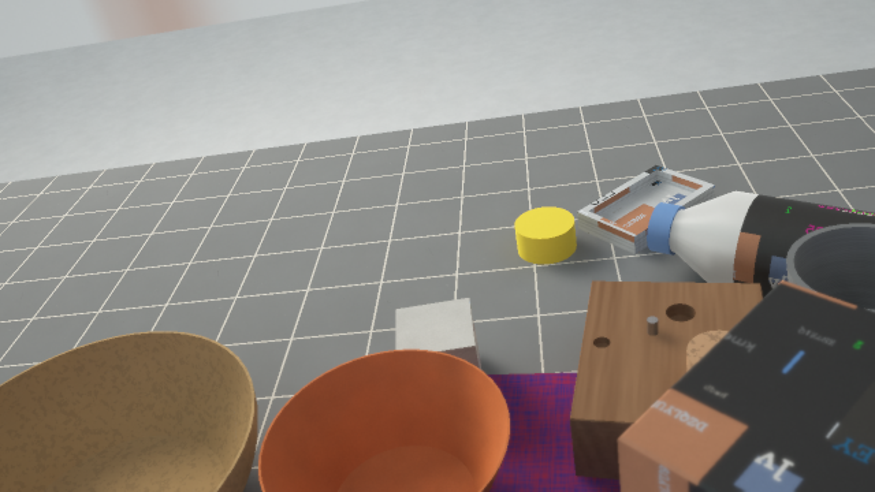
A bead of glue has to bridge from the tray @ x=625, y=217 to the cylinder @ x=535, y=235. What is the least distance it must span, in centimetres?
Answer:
1.0 cm
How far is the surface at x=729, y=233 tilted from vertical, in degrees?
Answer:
43°
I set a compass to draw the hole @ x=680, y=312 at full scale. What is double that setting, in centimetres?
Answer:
1.4 cm
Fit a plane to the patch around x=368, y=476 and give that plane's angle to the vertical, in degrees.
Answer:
90°
